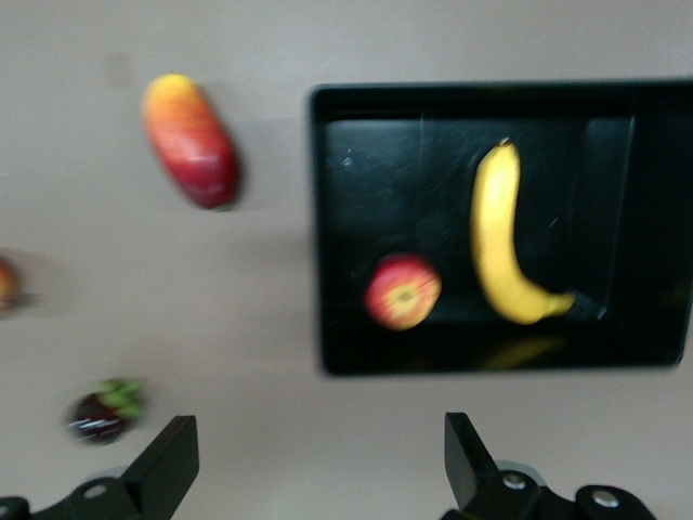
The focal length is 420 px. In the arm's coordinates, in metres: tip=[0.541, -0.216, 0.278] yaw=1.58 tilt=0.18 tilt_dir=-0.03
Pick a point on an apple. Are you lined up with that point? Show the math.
Apple: at (403, 291)
Going straight down, the gripper lands at: (341, 252)
Offset right in the picture ~ 0.057 m
Offset up in the picture ~ -0.024 m
Picture right, in the arm's axes = (cos(yaw), sin(yaw)) = (cos(1.58), sin(1.58)) = (-0.009, 1.000)
Picture up, in the arm's axes = (-sin(yaw), cos(yaw)) = (-1.000, -0.009)
Move = offset right * picture right + offset up * picture up = 0.057 * (-0.009, 1.000) + (-0.024) * (-1.000, -0.009) = (0.023, 0.057) m
Target = tip + move = (0.541, -0.216) + (0.023, 0.057) = (0.564, -0.159) m
Length of the move = sqrt(0.023**2 + 0.057**2) = 0.061 m
Lined up (within 0.02 m)? 0.061 >= 0.02, so no
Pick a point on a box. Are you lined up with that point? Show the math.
Box: at (604, 211)
Going straight down, the gripper lands at: (341, 252)
Offset right in the picture ~ 0.270 m
Offset up in the picture ~ 0.037 m
Picture right, in the arm's axes = (cos(yaw), sin(yaw)) = (cos(1.58), sin(1.58)) = (-0.009, 1.000)
Picture up, in the arm's axes = (-sin(yaw), cos(yaw)) = (-1.000, -0.009)
Move = offset right * picture right + offset up * picture up = 0.270 * (-0.009, 1.000) + 0.037 * (-1.000, -0.009) = (-0.039, 0.270) m
Target = tip + move = (0.541, -0.216) + (-0.039, 0.270) = (0.502, 0.054) m
Length of the move = sqrt((-0.039)**2 + 0.270**2) = 0.273 m
Lined up (within 0.02 m)? 0.273 >= 0.02, so no
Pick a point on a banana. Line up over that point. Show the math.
Banana: at (523, 302)
Going straight down, the gripper lands at: (341, 252)
Offset right in the picture ~ 0.181 m
Offset up in the picture ~ -0.048 m
Picture right, in the arm's axes = (cos(yaw), sin(yaw)) = (cos(1.58), sin(1.58)) = (-0.009, 1.000)
Picture up, in the arm's axes = (-sin(yaw), cos(yaw)) = (-1.000, -0.009)
Move = offset right * picture right + offset up * picture up = 0.181 * (-0.009, 1.000) + (-0.048) * (-1.000, -0.009) = (0.046, 0.181) m
Target = tip + move = (0.541, -0.216) + (0.046, 0.181) = (0.587, -0.035) m
Length of the move = sqrt(0.046**2 + 0.181**2) = 0.187 m
Already lined up (within 0.02 m)? 0.187 >= 0.02, so no
